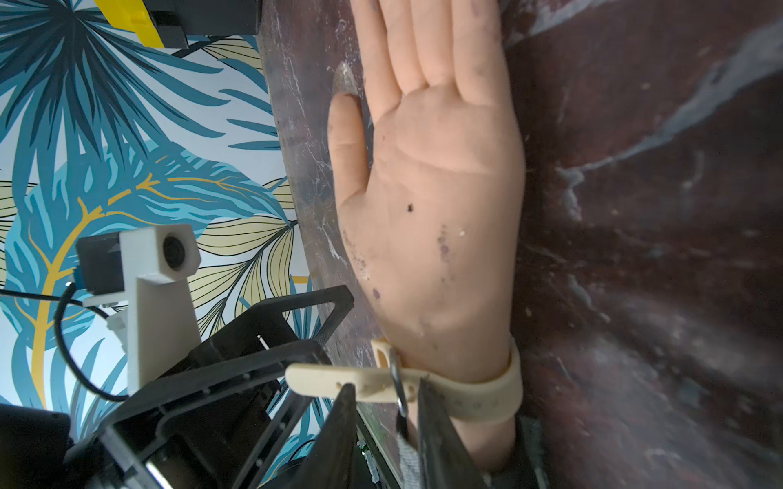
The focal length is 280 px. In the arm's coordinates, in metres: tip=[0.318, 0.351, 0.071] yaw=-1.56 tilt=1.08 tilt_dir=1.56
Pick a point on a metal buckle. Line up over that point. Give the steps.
Metal buckle: pixel (395, 381)
Spot straight below the gripper: (390, 395)
Gap right in the picture ≈ 0.000 m
Gap up in the picture ≈ 0.004 m
Picture right, in the arm's axes = (cos(yaw), sin(yaw)) = (cos(-1.56), sin(-1.56)) = (0.011, -1.000)
Picture up, in the arm's axes = (-sin(yaw), cos(yaw)) = (1.000, 0.011)
Move = gap right × picture right + gap up × picture up = 0.000 × (0.011, -1.000) + 0.004 × (1.000, 0.011) = (0.004, 0.000) m
New position = tip + move = (0.318, 0.351) + (0.004, 0.000) = (0.322, 0.351) m
Distance to move = √(0.004² + 0.000²) = 0.004 m
Already lined up (within 0.02 m)? 0.004 < 0.02, so yes
